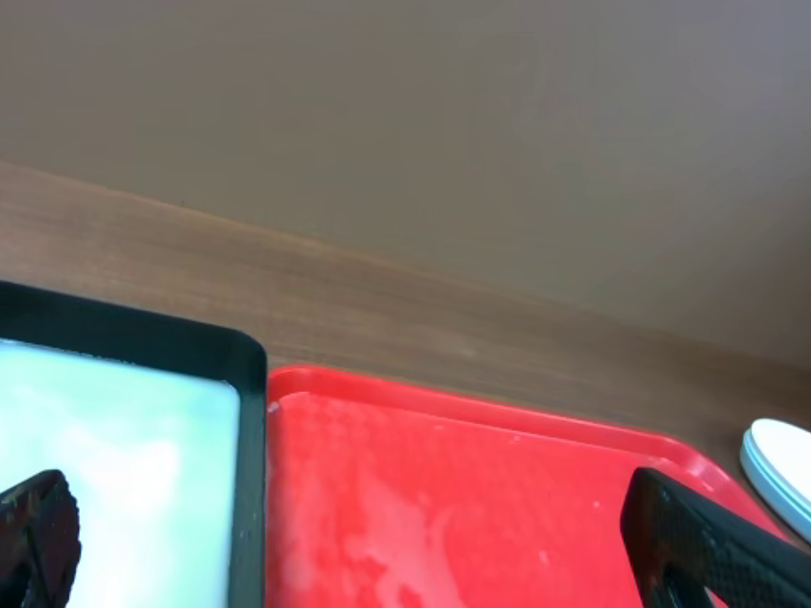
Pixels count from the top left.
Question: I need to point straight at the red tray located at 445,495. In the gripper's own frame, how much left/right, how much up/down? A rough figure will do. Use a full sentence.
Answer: Aligning the claw with the red tray located at 445,495 in the gripper frame takes 61 millimeters right and 191 millimeters down.

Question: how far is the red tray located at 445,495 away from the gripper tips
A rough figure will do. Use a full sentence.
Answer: The red tray located at 445,495 is located 276 millimeters from the end effector's fingertips.

